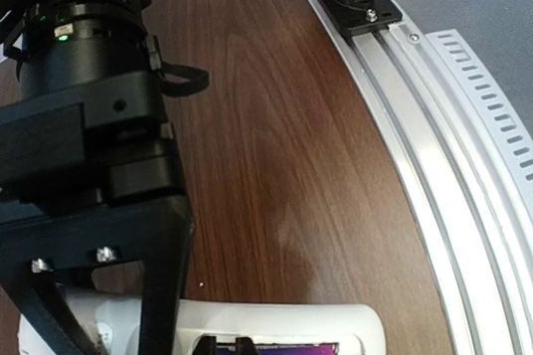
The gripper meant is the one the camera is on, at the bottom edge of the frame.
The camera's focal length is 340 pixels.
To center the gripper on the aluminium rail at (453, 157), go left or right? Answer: My answer: right.
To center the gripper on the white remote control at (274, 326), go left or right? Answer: My answer: right.
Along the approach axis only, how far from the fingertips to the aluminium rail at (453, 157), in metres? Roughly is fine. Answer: Roughly 0.14 m ahead of the tips.
